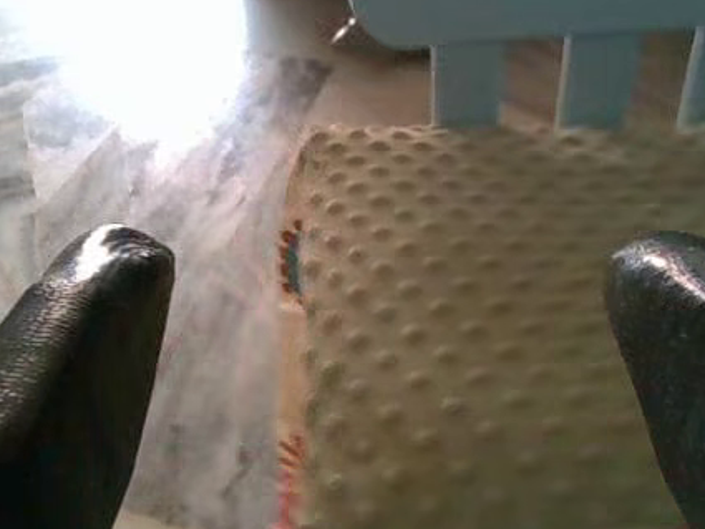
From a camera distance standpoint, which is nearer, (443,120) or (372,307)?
(372,307)

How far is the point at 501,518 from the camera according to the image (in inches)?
11.60

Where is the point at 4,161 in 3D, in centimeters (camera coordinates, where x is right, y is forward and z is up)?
(-58.8, 112.7, 17.4)

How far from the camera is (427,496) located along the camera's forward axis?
296 mm

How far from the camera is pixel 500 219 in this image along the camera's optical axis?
0.387 meters

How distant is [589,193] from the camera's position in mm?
403

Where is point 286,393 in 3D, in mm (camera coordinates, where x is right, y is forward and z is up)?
(-34, 352, -66)

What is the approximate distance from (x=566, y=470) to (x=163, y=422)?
598 mm

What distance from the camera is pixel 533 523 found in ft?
0.967

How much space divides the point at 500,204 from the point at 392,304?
3.84 inches

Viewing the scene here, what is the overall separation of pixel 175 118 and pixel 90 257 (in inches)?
46.06

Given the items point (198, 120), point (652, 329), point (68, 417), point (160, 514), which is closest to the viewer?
point (68, 417)

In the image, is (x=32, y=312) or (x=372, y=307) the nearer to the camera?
(x=32, y=312)

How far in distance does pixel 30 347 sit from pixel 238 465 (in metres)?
0.733

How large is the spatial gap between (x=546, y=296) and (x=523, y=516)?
0.360ft

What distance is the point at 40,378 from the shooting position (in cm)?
6.5

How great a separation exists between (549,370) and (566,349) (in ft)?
0.051

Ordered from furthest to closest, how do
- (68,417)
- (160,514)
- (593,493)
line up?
(160,514), (593,493), (68,417)

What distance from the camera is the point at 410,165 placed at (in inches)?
16.74

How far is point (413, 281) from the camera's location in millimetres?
359

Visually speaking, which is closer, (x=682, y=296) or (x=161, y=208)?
(x=682, y=296)

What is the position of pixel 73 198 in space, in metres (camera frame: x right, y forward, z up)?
(-0.439, 1.058, 0.105)

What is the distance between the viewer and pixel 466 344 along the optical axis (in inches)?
13.04
